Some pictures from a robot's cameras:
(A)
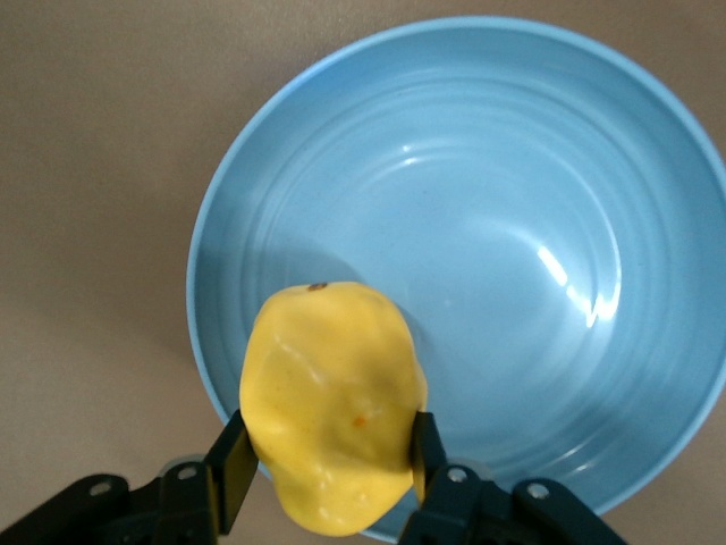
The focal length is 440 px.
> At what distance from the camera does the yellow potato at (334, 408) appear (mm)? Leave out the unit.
136
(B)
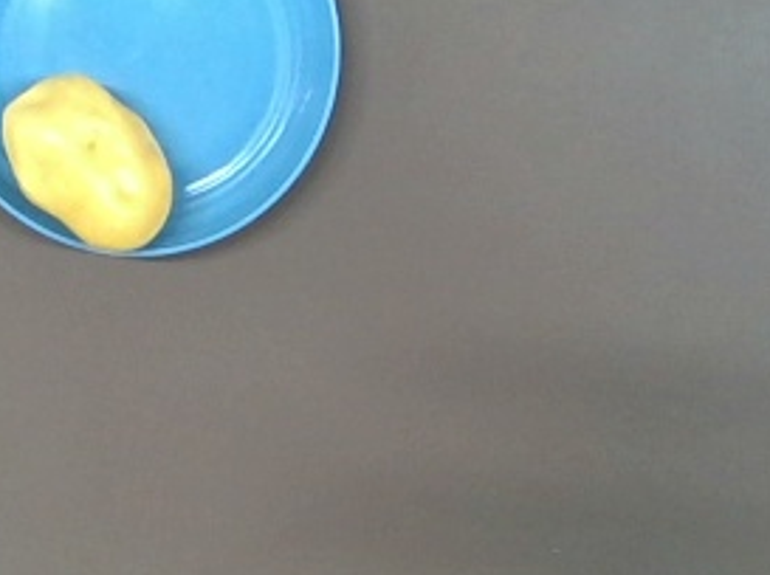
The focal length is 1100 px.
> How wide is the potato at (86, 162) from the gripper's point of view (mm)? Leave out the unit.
62
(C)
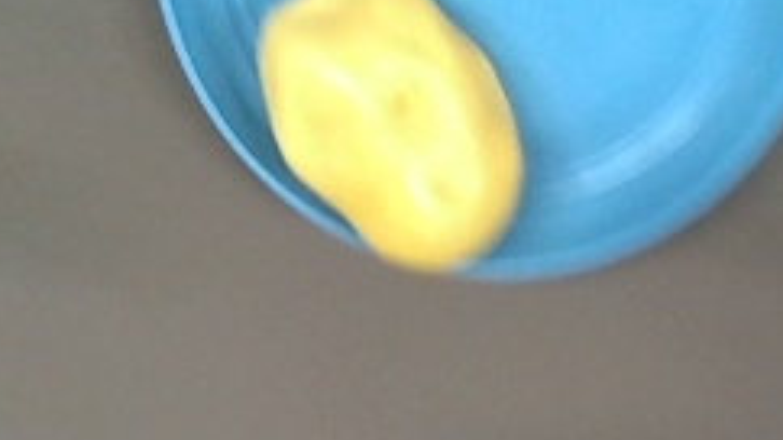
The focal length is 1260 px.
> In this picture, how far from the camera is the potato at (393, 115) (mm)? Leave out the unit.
352
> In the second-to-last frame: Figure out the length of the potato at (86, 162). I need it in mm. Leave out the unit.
89
